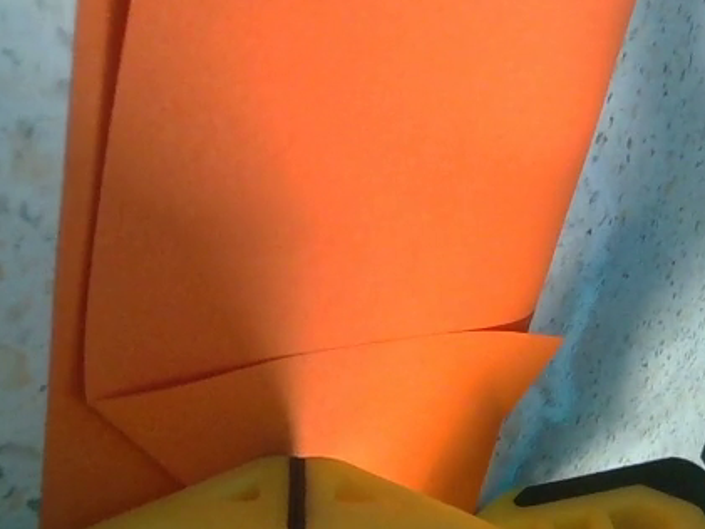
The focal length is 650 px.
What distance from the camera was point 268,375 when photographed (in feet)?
0.276

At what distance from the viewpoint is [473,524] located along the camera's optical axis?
0.236ft

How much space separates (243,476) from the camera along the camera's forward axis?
0.265 ft

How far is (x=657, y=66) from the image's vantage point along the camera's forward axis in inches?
5.55

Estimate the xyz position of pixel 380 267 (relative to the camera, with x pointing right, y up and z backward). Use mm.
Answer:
(4, 0, -93)

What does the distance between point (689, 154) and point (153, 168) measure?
15.4cm

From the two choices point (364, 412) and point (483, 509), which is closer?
point (364, 412)

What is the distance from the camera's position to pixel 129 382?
0.069m

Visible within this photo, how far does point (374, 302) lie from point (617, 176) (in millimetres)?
77

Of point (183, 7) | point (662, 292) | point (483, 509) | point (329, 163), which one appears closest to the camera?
point (183, 7)

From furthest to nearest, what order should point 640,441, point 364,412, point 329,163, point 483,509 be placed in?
point 640,441 > point 483,509 > point 364,412 > point 329,163

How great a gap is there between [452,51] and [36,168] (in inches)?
2.26

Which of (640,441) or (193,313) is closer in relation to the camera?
(193,313)

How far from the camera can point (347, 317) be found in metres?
0.092

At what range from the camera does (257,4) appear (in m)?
0.065

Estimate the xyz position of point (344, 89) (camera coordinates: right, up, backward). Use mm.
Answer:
(-1, 21, -77)

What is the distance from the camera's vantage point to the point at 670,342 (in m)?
0.221

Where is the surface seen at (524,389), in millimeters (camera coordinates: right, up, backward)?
(36, -27, -144)

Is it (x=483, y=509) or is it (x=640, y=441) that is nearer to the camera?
(x=483, y=509)

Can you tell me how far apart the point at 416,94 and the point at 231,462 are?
5.4 cm

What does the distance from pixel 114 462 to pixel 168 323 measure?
17 millimetres

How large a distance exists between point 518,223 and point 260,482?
0.064 metres

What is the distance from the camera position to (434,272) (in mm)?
103
